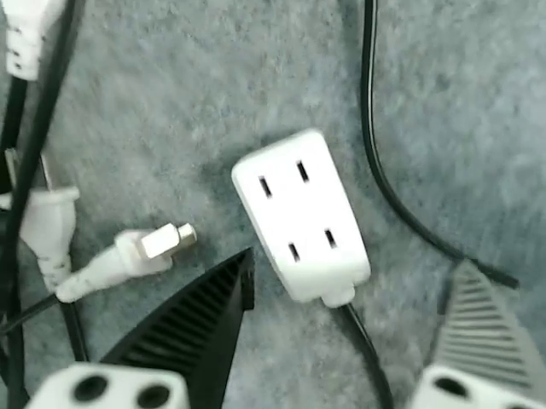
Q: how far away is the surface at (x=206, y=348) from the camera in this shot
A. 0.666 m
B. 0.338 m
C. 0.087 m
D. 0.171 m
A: C
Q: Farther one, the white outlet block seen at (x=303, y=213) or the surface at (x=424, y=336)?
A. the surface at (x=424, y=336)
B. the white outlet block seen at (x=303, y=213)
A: A
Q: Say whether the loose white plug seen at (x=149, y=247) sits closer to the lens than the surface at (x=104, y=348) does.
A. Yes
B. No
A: A
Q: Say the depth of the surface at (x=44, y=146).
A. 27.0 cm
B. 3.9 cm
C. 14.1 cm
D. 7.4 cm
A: C
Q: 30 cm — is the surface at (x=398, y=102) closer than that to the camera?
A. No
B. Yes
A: B
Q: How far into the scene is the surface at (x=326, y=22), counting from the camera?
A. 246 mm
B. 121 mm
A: B
